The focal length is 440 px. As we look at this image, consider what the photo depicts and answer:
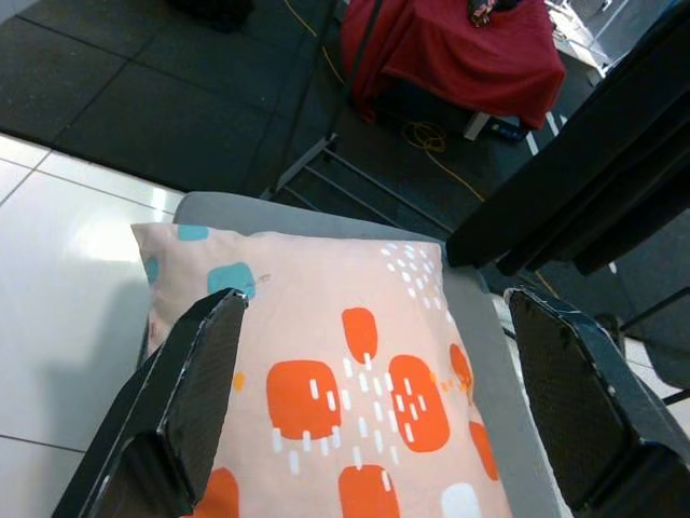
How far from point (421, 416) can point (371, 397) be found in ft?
0.175

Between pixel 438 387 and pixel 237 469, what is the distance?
205 millimetres

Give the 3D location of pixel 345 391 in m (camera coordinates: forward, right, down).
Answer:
(0.396, -0.002, 0.121)

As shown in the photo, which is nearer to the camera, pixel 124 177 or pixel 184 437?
pixel 184 437

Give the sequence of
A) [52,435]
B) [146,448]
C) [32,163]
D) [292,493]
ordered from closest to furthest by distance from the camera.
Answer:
[146,448]
[292,493]
[52,435]
[32,163]

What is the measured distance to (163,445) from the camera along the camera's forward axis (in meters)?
0.068

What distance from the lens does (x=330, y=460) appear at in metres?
0.360

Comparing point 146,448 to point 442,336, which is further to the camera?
point 442,336

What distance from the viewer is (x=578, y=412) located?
0.080 meters

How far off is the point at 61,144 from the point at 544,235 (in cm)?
126.6

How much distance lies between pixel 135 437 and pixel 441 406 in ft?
1.322

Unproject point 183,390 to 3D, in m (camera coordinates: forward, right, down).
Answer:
(0.075, -0.028, 0.023)

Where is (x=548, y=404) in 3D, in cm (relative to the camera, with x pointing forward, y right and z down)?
(9.0, 4.2, 3.0)

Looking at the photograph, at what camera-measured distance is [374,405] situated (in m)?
0.398

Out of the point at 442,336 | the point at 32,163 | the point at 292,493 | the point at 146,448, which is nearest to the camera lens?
the point at 146,448

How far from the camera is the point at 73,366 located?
2.759ft

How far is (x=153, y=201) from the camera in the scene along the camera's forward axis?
3.949ft

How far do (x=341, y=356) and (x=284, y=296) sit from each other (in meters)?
0.086

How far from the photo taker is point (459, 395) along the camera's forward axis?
457 mm

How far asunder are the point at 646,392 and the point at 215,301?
8.6cm

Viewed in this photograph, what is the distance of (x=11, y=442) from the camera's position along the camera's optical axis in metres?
0.731

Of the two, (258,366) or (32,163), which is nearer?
(258,366)

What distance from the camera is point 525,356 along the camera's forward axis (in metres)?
0.102
